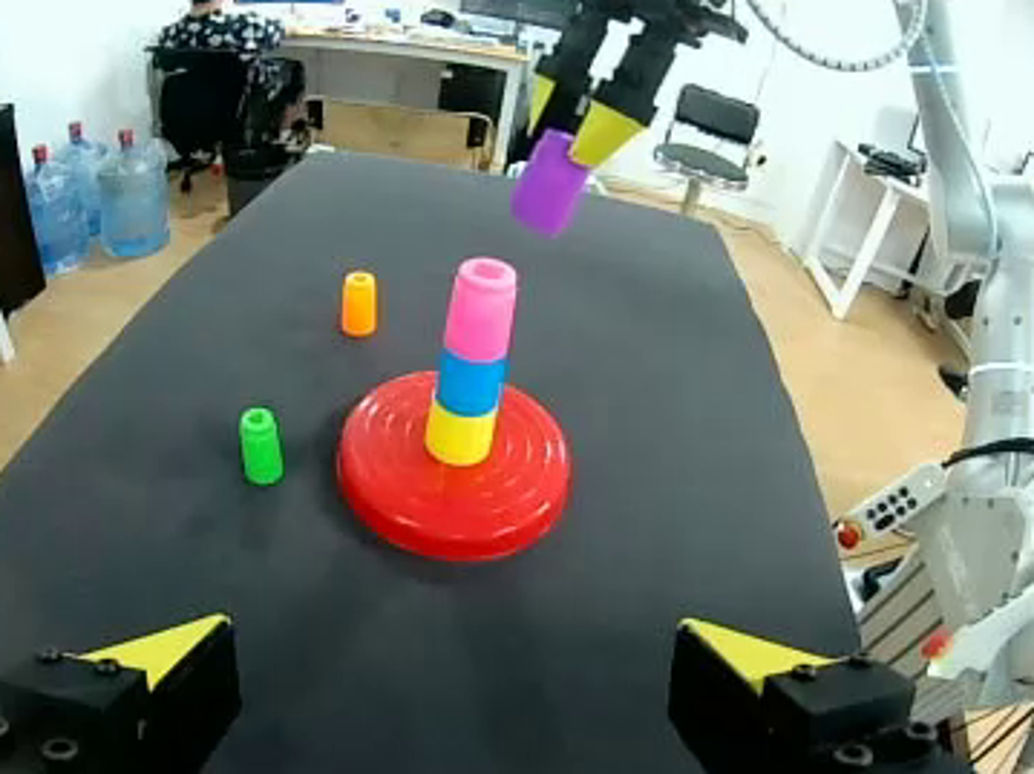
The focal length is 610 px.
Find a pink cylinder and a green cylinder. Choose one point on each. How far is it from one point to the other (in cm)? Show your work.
Pink cylinder: pixel (476, 335), depth ≈ 36.2 cm
Green cylinder: pixel (260, 438), depth ≈ 39.7 cm
Gap across the image ≈ 15.8 cm
Depth gap = 39.7 - 36.2 = 3.5 cm
Total distance = sqrt(gap across the image^2 + depth gap^2) = sqrt(15.8^2 + 3.5^2) = 16.2 cm
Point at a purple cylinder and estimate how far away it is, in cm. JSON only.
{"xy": [548, 191], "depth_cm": 30.6}
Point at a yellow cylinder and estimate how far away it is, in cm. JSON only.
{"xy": [459, 438], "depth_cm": 41.4}
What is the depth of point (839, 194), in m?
2.28
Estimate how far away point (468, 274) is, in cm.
34.3
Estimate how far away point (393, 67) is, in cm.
262.6
